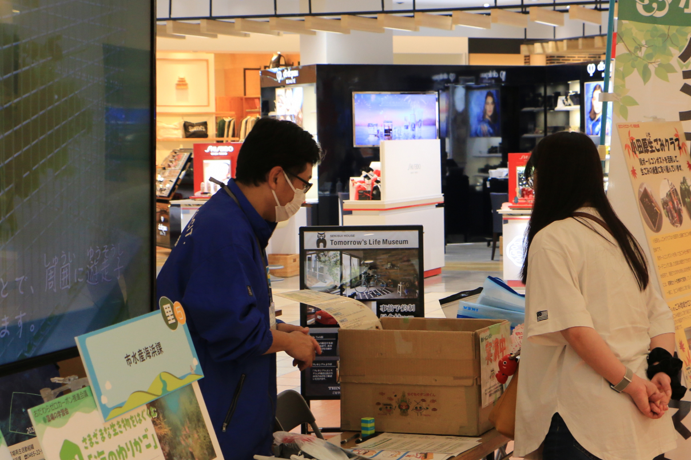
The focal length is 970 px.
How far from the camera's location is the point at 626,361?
2275 millimetres

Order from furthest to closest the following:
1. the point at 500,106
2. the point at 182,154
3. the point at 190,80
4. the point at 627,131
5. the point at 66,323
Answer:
the point at 190,80 > the point at 500,106 > the point at 182,154 > the point at 627,131 > the point at 66,323

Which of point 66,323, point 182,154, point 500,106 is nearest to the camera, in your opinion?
point 66,323

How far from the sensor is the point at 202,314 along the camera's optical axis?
93.6 inches

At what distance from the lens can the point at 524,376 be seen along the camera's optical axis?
2383 mm

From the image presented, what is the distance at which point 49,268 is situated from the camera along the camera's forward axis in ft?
5.95

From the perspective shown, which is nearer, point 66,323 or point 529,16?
point 66,323

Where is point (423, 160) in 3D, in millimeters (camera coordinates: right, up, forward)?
(936, 828, 11621)

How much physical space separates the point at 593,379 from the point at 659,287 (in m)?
0.43

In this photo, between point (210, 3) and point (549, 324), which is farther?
point (210, 3)

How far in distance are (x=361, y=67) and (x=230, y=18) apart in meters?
2.04

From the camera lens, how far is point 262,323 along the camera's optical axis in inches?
94.5

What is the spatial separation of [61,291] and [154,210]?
1.15 ft

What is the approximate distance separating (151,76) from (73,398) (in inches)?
33.3

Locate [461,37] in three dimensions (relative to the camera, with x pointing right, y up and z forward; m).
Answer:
(2.42, 4.03, 20.28)

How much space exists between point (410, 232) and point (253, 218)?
1647mm

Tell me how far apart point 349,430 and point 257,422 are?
0.37m

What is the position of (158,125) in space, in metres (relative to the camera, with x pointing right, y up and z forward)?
(-3.62, 2.04, 19.36)

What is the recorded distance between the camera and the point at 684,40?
356cm

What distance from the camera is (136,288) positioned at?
208 cm

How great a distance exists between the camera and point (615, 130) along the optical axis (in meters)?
3.29

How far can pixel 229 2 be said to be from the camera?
15.6 m

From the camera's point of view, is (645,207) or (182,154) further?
(182,154)
